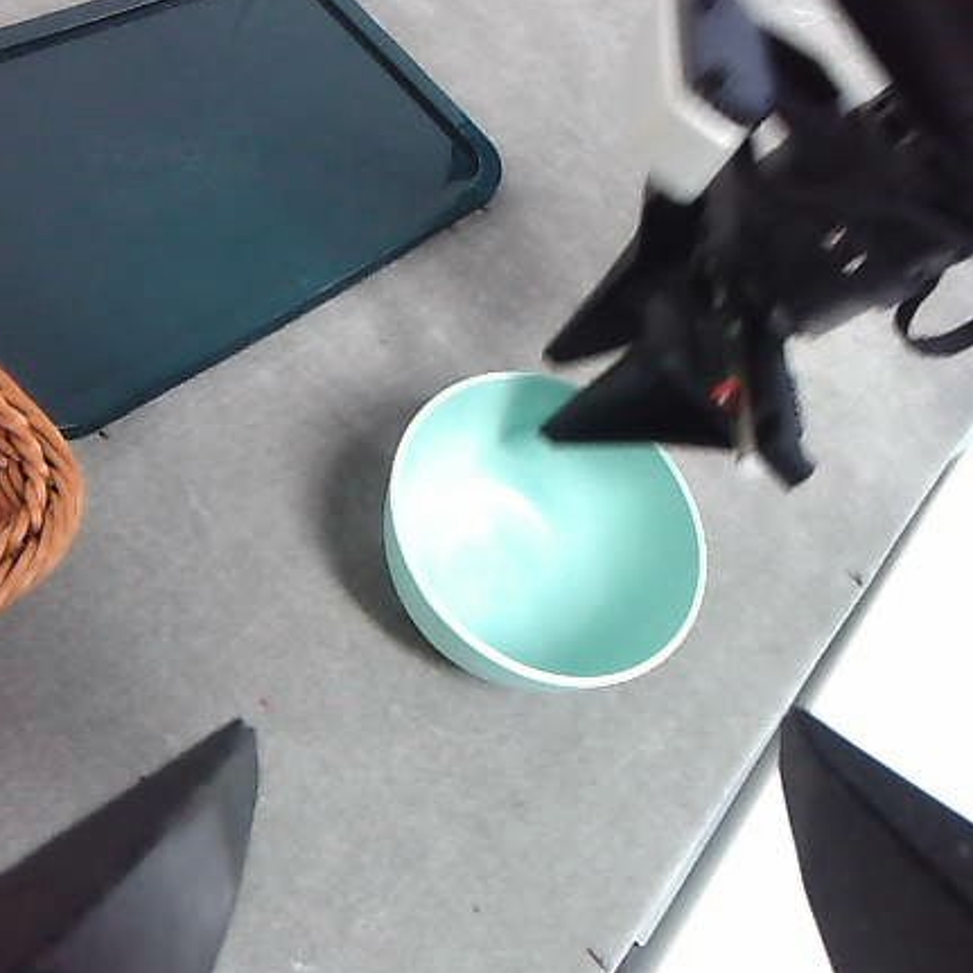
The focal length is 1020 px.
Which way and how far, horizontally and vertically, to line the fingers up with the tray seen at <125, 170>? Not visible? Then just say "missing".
Just 15.9cm left and 5.0cm up.

